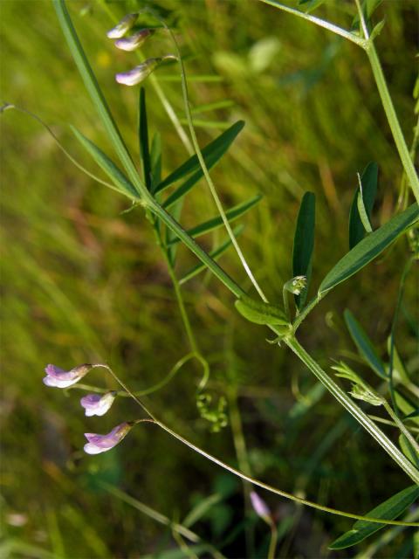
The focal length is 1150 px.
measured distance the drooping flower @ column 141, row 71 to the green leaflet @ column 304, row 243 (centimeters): 3.0
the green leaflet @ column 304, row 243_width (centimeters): 0.2
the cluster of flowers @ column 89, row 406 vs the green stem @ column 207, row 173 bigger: green stem
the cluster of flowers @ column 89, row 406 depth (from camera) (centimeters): 13.9
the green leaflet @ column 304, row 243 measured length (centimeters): 1.4
